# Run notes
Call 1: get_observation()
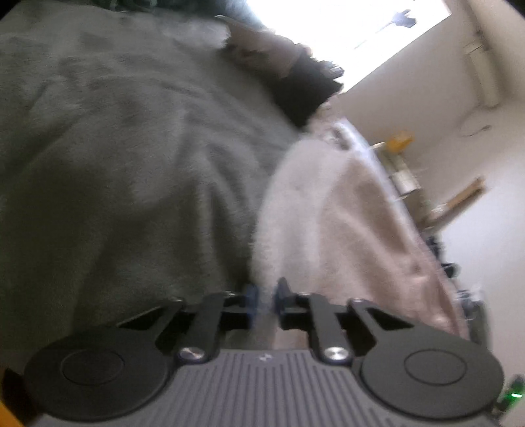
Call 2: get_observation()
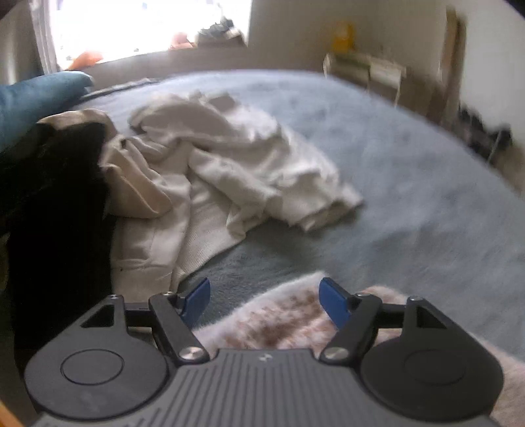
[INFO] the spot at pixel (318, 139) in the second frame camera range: 1.4 feet
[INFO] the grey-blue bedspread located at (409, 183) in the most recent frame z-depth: 1.1 feet
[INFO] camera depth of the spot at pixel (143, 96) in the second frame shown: 2.1 feet
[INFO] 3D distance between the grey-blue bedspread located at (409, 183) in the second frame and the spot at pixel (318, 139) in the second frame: 0.6 feet
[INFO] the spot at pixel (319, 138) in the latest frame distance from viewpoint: 1.4 feet
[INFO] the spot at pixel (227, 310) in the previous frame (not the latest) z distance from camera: 0.3 feet
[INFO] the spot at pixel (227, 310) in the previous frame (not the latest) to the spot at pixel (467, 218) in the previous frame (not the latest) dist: 8.0 feet
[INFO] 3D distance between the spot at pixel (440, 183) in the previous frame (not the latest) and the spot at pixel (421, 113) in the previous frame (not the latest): 2.6 feet
